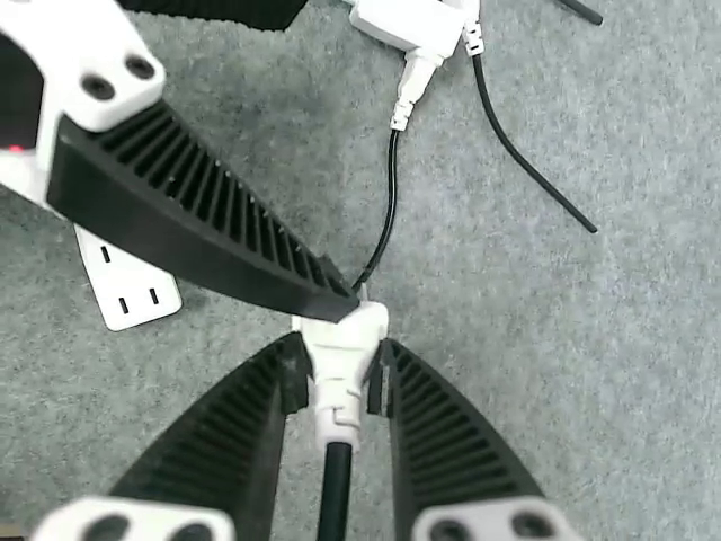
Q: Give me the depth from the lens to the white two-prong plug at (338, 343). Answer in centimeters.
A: 12.8 centimeters
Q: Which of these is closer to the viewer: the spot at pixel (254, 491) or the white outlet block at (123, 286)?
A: the spot at pixel (254, 491)
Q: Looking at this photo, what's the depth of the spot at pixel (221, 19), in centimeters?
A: 15.1 centimeters
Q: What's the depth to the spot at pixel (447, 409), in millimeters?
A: 102 millimeters
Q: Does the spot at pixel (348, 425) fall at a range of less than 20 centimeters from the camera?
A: yes
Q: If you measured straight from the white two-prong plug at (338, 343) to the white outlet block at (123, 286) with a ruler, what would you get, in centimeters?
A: 12.2 centimeters
